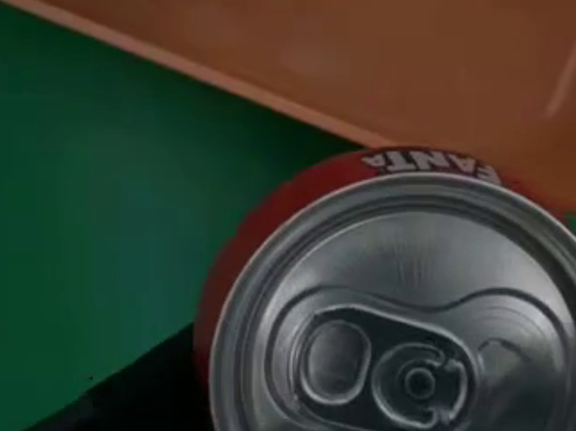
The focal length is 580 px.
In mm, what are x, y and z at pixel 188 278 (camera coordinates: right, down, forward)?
(-33, 21, 194)

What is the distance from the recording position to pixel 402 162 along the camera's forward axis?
0.080m

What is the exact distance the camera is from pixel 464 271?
0.252 ft

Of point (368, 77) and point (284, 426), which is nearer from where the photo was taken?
point (284, 426)

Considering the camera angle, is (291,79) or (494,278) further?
(291,79)

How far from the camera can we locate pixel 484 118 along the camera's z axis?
0.187 meters

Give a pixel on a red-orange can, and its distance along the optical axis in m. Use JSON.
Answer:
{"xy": [419, 376], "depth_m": 0.076}

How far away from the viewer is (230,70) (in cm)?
19.4

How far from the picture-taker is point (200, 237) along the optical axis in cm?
19.4

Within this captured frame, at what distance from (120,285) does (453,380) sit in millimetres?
143

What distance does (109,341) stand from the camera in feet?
0.639

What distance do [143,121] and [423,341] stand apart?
0.474ft

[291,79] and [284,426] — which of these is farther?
[291,79]

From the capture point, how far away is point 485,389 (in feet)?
0.248

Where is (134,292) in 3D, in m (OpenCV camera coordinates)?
(-0.050, 0.026, 0.195)

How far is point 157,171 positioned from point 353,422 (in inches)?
5.37

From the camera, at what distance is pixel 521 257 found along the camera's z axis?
0.250 ft
